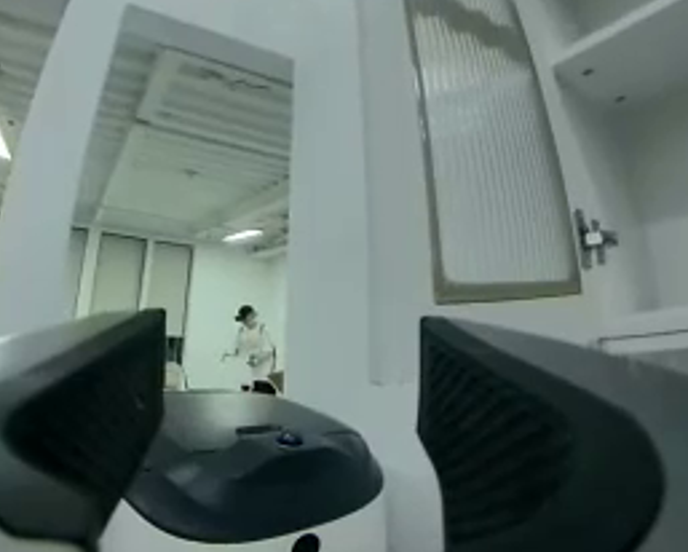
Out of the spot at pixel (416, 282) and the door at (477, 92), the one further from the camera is the door at (477, 92).
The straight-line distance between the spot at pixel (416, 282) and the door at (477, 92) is 194 mm.
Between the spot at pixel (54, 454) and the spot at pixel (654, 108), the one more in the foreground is the spot at pixel (54, 454).
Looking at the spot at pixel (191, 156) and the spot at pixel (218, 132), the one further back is the spot at pixel (191, 156).
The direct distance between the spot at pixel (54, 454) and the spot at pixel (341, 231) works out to 1181 mm.
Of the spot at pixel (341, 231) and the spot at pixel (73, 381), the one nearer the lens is the spot at pixel (73, 381).
